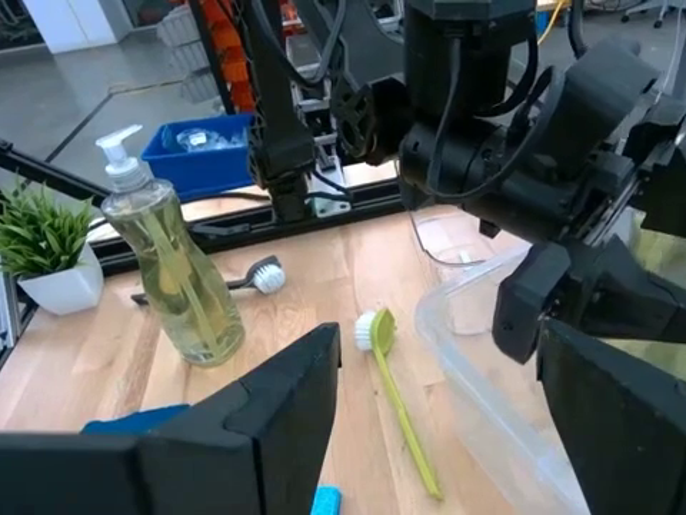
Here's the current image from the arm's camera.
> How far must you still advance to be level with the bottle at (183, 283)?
0.310 meters
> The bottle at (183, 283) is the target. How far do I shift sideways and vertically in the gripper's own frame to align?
0.212 meters left / 0.122 meters down
